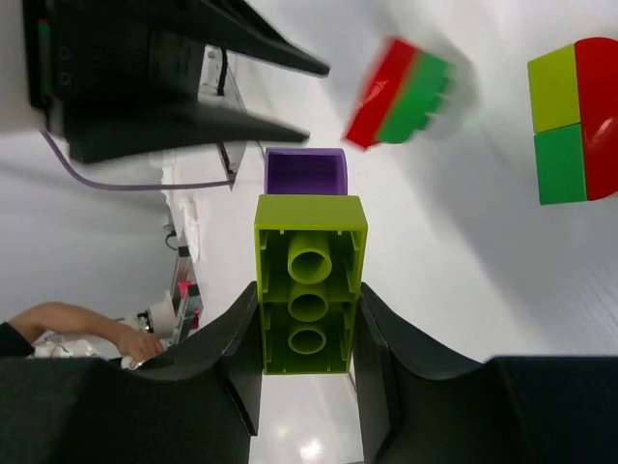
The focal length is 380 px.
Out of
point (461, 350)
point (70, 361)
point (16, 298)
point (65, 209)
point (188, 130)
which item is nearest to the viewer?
point (70, 361)

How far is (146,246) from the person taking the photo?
145.3 centimetres

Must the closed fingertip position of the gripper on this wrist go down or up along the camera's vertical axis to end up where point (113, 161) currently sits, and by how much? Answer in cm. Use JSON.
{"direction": "up", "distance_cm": 5.7}

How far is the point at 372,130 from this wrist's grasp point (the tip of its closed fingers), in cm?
11.8

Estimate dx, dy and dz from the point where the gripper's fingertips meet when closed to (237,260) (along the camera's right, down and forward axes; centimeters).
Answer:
(-13.0, 1.8, 49.3)

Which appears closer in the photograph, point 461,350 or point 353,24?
point 461,350

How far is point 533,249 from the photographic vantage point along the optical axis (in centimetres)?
20.3

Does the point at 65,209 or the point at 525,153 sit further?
the point at 65,209

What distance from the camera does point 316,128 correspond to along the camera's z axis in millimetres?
379

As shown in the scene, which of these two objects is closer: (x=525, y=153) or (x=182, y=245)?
(x=525, y=153)

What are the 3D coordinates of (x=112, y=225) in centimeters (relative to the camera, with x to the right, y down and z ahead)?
(-71.1, -3.9, 131.8)

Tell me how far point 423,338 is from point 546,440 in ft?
0.195

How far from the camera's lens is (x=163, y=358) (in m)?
0.078

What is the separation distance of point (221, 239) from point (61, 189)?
754 mm

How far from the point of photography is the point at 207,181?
73.8 centimetres

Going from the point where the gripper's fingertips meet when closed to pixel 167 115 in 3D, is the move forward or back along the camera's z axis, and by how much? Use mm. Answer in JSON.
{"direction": "forward", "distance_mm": 47}

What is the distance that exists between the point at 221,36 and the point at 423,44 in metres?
0.143

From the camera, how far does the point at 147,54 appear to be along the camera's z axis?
18.7 cm

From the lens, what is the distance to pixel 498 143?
214 mm

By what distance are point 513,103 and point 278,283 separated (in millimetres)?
168

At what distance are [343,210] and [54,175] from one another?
1.267 metres

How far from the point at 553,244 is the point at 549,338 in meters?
0.051

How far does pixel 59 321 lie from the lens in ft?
3.105

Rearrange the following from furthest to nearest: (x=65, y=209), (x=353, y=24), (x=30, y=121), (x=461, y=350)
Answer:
(x=65, y=209) > (x=353, y=24) > (x=461, y=350) > (x=30, y=121)

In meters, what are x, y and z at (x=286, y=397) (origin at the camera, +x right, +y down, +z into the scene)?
(-0.041, 0.223, 0.525)

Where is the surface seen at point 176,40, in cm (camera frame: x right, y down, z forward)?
(-7.5, -10.6, 20.3)

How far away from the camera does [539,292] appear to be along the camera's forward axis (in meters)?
0.204
